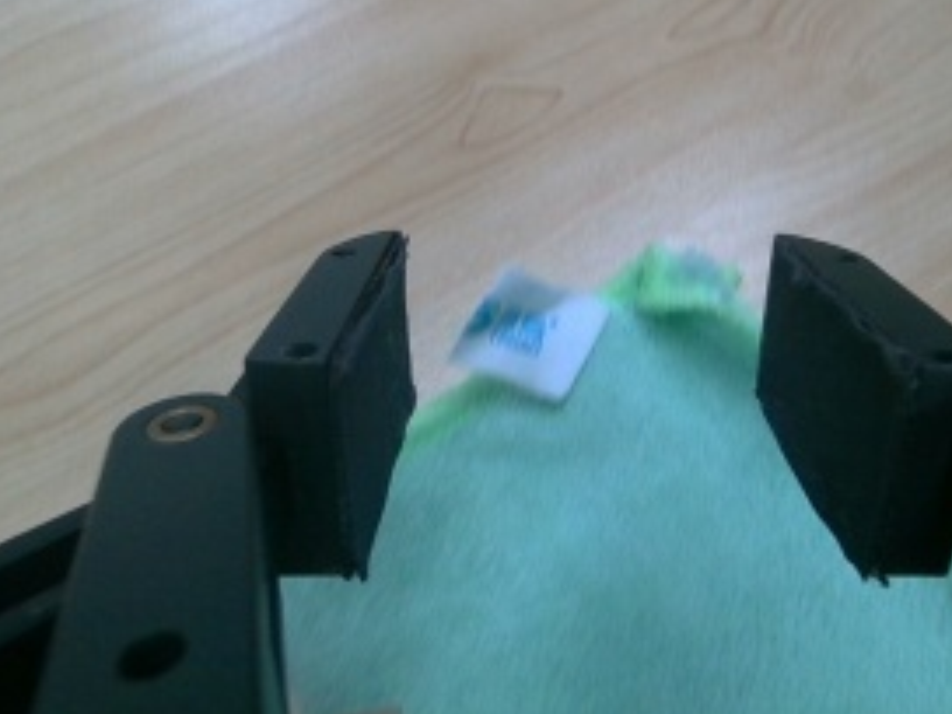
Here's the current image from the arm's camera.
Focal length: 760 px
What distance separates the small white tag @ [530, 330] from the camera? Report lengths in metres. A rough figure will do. 0.17 m
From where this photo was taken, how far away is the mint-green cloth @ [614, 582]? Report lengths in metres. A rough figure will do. 0.15 m
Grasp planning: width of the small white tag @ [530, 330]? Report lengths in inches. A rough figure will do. 1 in
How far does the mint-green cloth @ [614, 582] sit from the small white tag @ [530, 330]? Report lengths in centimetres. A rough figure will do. 5 cm
